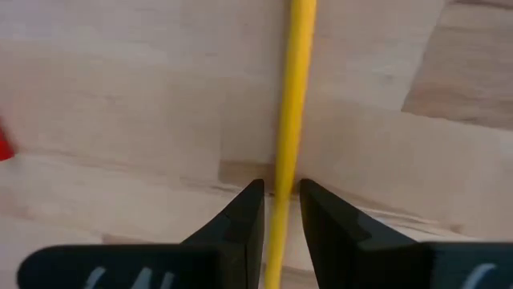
The yellow pencil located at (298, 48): offset from the fingertips, in the hand frame? I need it in cm. Leave out the unit. Count right and down and forward as positive.
Answer:
0.1, -5.5, -0.7
